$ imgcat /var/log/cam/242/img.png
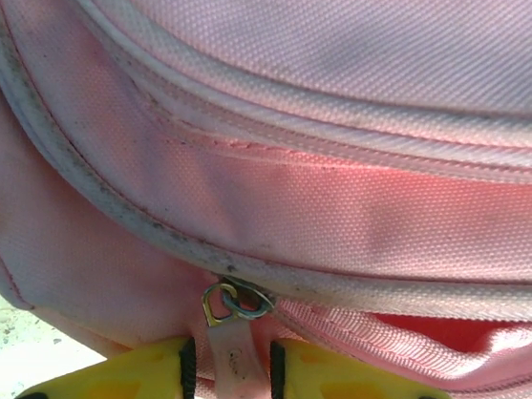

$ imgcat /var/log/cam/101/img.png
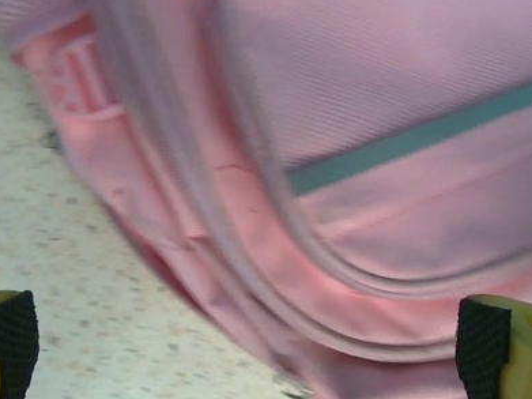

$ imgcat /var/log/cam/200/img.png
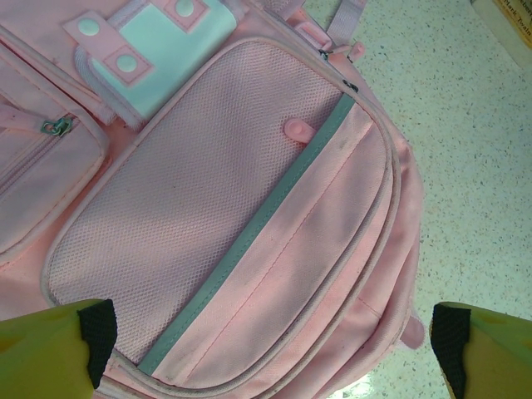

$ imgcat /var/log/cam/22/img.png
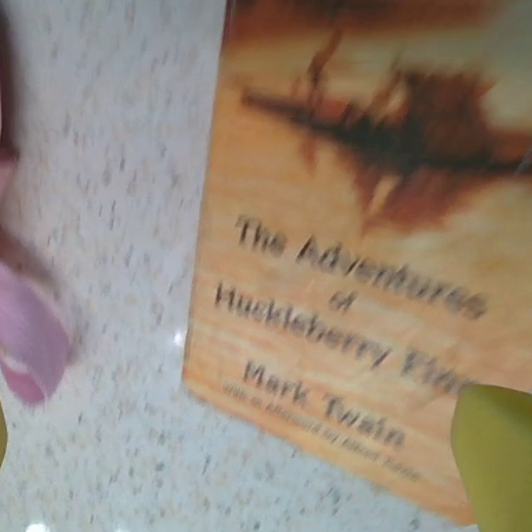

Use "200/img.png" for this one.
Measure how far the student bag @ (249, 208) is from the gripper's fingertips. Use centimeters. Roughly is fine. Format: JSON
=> {"value_cm": 11}
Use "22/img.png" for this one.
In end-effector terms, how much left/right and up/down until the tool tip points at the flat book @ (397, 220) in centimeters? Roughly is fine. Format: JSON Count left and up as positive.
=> {"left_cm": -5, "up_cm": 1}
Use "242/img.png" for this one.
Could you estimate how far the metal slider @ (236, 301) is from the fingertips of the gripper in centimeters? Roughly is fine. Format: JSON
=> {"value_cm": 2}
